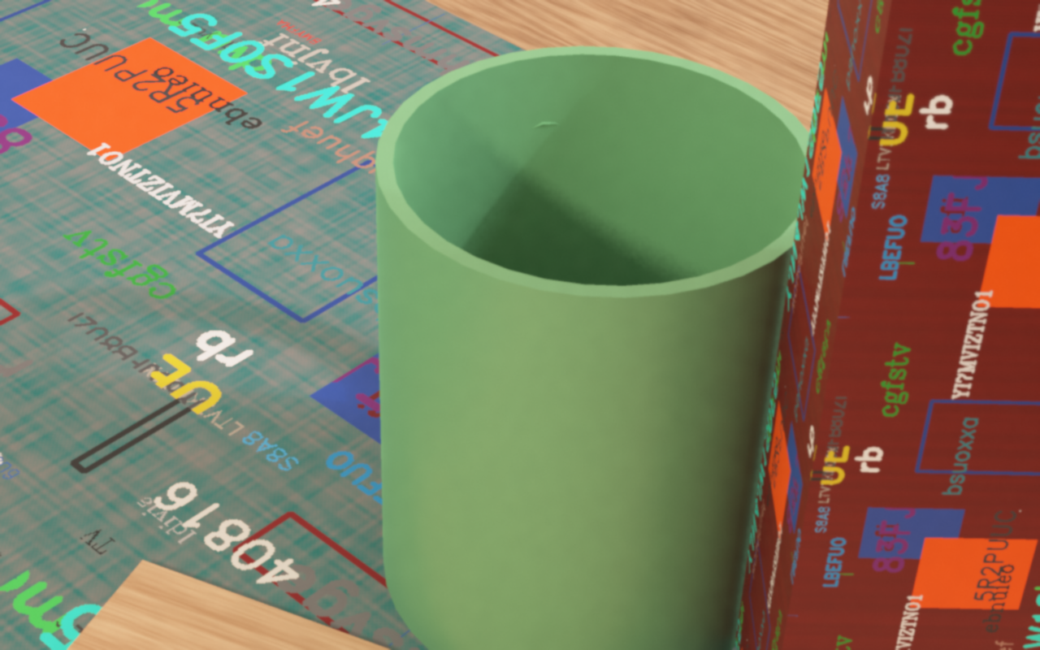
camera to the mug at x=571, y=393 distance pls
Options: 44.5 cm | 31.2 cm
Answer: 31.2 cm
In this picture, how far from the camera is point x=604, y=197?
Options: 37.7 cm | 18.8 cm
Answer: 37.7 cm
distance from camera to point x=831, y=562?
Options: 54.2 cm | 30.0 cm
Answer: 30.0 cm
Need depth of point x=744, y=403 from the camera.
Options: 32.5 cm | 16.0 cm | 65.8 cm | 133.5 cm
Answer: 32.5 cm
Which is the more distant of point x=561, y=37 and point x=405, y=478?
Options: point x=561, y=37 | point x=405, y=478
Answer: point x=561, y=37
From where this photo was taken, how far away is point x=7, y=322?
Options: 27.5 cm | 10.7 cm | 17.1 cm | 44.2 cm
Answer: 44.2 cm
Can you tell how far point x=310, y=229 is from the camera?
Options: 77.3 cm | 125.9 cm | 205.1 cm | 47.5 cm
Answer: 47.5 cm
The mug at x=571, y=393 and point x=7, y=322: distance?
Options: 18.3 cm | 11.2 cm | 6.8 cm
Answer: 18.3 cm
